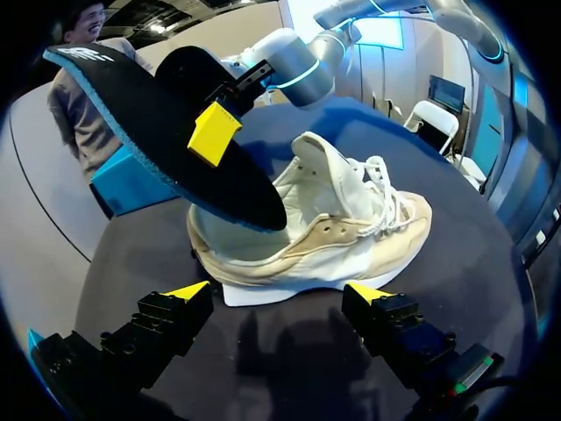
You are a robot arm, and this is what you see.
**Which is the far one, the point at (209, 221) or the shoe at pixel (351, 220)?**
point at (209, 221)

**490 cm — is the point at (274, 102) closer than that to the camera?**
yep

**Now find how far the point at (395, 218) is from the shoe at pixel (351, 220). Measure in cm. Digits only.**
7.0

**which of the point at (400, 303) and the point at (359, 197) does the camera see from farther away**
point at (359, 197)

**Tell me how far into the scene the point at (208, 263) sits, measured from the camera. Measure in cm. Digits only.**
15.1

